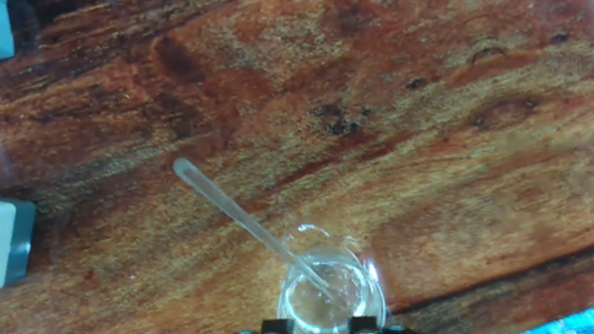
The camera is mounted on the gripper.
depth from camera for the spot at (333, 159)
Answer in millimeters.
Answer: Around 543 millimeters.
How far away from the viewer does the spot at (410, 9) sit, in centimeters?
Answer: Around 54.6 centimeters.
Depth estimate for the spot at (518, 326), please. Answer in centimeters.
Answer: Roughly 54.6 centimeters.
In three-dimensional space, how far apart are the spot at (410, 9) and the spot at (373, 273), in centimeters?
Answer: ~26.2 centimeters
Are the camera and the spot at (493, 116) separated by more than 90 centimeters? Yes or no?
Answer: No.
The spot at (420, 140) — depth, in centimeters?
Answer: It's about 54.5 centimeters away.
